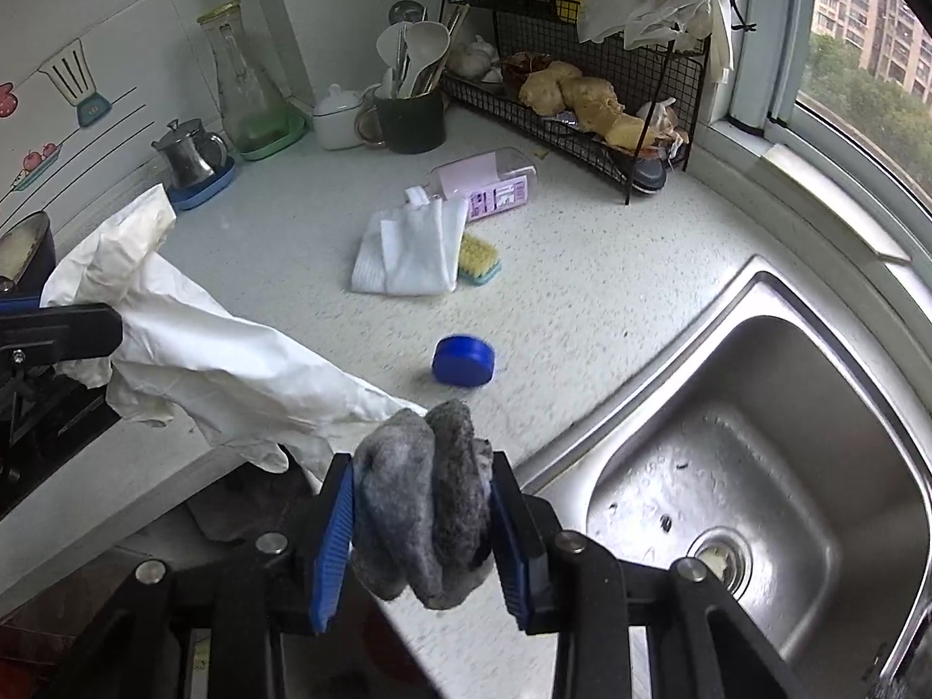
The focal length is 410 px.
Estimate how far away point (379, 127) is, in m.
0.490
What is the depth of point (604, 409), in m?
0.277
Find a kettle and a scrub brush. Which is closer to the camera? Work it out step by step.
Kettle: at (197, 154), depth ≈ 48.0 cm
Scrub brush: at (478, 258), depth ≈ 34.3 cm
Compare the depths: 34.3 < 48.0
Closer to the camera: scrub brush
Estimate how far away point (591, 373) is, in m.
0.294
